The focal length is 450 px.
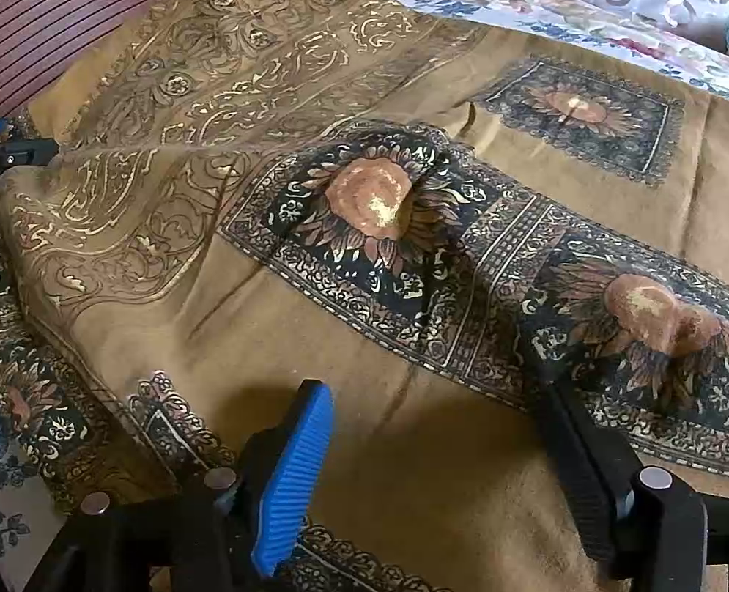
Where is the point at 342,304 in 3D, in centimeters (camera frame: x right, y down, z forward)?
(-0.7, 0.3, 13.6)

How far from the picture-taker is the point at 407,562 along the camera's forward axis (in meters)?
0.093

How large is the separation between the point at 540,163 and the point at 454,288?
3.41 inches

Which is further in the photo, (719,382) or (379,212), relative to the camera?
(379,212)

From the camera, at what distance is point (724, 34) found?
1179 mm

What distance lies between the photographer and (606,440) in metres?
0.080

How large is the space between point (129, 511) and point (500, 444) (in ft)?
0.285

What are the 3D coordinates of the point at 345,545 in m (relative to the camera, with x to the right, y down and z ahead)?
(-0.006, 0.060, 0.098)

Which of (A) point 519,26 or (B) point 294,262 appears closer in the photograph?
(B) point 294,262

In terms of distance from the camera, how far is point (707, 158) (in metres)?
0.170

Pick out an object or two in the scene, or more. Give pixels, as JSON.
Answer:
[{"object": "golden patterned cloth", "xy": [441, 232]}]

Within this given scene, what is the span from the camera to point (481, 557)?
0.291 feet

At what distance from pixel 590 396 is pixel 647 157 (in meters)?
0.138

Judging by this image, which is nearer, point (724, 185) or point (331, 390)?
point (331, 390)

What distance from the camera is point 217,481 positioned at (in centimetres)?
7.7

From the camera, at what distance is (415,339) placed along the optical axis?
12.8cm

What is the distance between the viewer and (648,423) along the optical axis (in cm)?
9.8

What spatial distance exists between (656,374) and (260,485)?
0.100m
